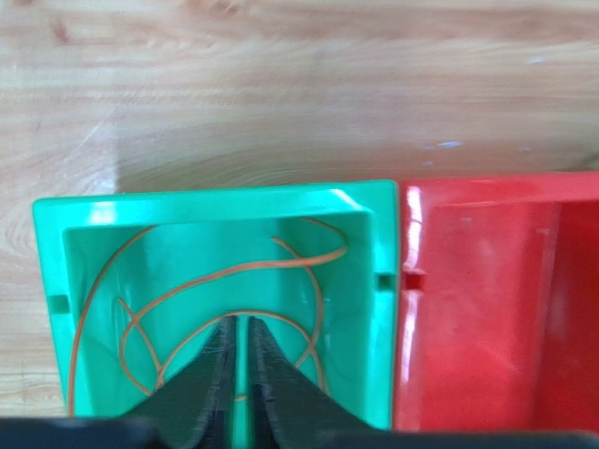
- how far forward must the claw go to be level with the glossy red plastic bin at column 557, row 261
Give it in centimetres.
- Still 8.6 cm.
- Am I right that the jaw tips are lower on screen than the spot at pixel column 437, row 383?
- No.
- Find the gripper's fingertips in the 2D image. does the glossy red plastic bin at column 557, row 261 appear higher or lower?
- In the 2D image, the glossy red plastic bin at column 557, row 261 appears higher than the gripper's fingertips.
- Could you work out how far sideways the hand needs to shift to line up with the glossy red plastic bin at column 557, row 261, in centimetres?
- Maybe 16.0 cm right.
